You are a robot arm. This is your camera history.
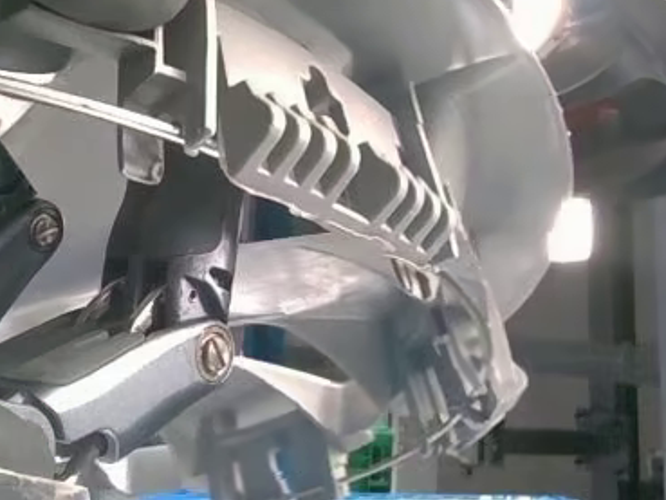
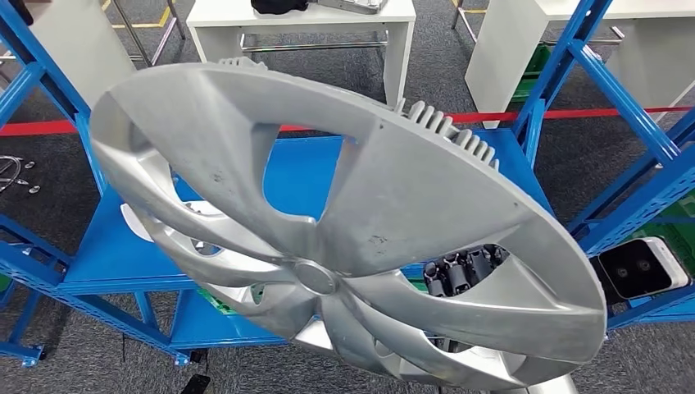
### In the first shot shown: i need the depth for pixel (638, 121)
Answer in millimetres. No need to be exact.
about 279 millimeters

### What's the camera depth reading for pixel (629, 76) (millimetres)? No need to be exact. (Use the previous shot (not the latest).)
about 269 millimeters

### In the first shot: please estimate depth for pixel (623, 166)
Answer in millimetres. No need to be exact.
about 288 millimeters

